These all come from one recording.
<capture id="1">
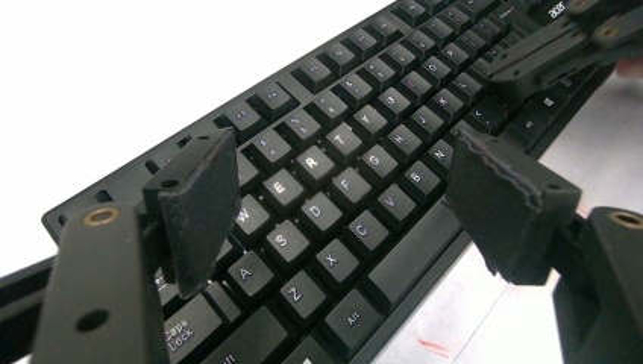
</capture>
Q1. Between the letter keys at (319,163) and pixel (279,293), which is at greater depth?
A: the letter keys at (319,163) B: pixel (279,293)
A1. A

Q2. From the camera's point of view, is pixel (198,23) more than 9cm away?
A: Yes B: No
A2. A

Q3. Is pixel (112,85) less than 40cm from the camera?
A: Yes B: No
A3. A

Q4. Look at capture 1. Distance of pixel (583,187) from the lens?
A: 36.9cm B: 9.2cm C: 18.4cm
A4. C

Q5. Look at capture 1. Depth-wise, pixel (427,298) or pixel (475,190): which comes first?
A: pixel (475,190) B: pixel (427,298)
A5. A

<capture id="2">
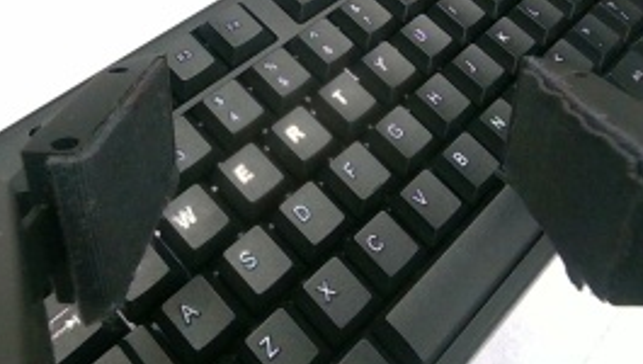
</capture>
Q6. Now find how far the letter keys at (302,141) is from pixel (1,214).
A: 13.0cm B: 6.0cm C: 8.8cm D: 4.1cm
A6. C

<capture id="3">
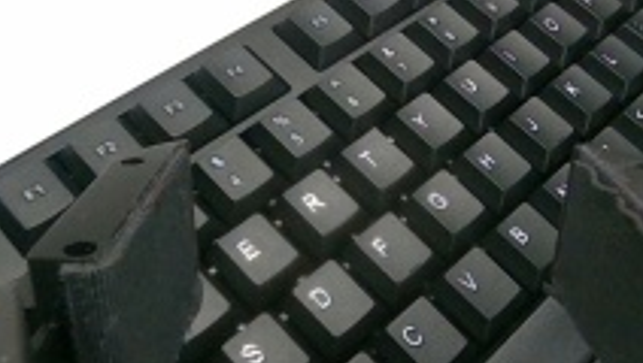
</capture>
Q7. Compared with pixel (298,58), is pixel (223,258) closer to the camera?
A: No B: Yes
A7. B

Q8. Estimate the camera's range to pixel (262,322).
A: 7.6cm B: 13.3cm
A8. B

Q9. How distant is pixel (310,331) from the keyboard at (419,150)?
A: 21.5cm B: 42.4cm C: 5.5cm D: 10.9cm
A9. C

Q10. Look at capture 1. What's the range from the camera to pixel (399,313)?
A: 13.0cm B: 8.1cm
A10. A

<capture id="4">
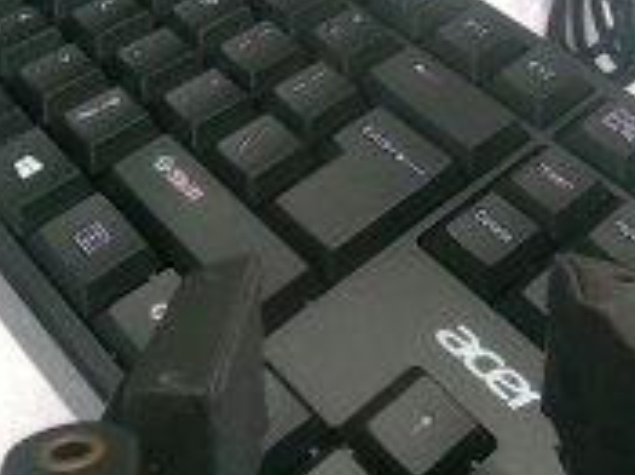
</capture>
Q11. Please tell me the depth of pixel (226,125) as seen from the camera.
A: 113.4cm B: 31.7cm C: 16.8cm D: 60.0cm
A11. C

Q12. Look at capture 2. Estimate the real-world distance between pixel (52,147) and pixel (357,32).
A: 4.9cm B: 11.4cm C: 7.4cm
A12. B

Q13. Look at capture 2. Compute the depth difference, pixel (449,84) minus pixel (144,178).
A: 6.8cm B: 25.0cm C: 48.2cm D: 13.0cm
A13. A

